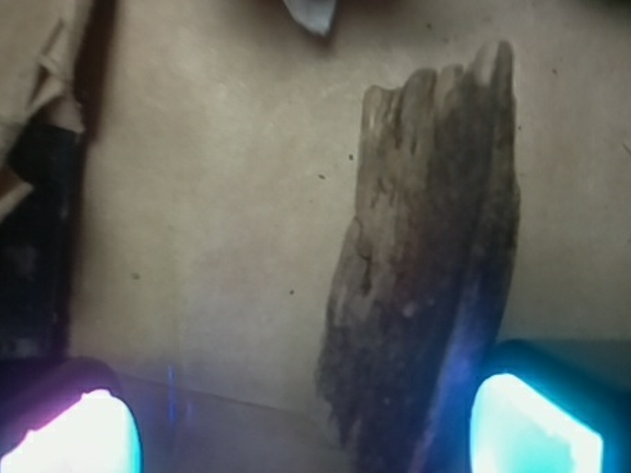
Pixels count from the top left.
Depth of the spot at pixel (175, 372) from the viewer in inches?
3.1 inches

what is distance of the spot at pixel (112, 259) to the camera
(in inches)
3.1 inches

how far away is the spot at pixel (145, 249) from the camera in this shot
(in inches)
3.0 inches

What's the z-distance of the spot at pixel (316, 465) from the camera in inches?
3.0 inches

